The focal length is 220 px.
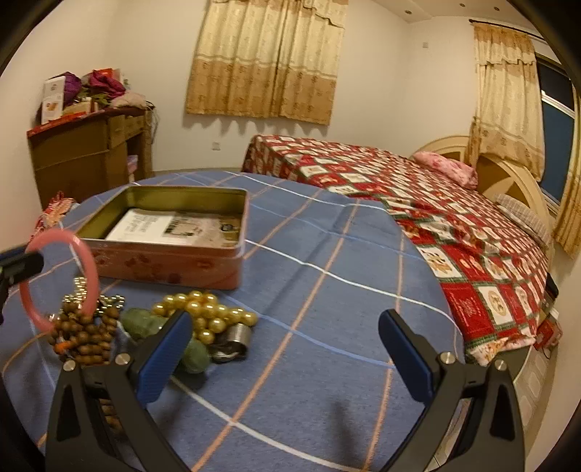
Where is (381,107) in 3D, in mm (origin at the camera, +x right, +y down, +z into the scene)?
(1249, -1801, 2239)

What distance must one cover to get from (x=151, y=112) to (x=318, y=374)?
90.14 inches

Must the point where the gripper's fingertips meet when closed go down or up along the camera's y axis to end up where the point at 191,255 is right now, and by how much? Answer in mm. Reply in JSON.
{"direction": "up", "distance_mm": 30}

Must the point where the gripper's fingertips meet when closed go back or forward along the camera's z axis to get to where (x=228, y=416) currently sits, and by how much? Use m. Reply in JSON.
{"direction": "back", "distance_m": 0.018}

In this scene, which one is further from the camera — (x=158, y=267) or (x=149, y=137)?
(x=149, y=137)

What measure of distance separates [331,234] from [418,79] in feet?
9.840

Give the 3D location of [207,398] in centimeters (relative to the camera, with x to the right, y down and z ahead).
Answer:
(-5.1, 10.2, 11.9)

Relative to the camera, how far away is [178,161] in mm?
2003

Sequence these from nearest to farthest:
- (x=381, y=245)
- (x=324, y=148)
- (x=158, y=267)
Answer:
(x=158, y=267) < (x=381, y=245) < (x=324, y=148)

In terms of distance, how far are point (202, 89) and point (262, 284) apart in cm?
216.6

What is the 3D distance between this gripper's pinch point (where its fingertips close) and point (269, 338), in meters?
0.058

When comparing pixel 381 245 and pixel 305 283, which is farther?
pixel 381 245

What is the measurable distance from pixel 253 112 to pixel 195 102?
23.15 inches

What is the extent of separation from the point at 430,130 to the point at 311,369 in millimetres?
2753

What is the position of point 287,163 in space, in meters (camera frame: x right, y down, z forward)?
(0.014, -0.323, 0.812)

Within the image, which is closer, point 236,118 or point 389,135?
point 236,118

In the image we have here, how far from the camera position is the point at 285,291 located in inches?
8.70

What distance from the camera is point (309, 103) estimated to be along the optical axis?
1982 millimetres

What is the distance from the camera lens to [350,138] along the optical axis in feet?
7.950

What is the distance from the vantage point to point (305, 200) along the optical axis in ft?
1.351

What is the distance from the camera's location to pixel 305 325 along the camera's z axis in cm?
18.7

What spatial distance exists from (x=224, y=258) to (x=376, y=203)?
30.4cm

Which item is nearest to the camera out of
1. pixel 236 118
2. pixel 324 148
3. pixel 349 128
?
pixel 324 148

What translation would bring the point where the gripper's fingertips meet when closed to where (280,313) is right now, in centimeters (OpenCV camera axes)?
(-0.4, 2.3, 6.7)

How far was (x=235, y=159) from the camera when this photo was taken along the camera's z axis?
2.215m

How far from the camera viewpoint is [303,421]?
11.3 cm

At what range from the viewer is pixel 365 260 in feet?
0.907
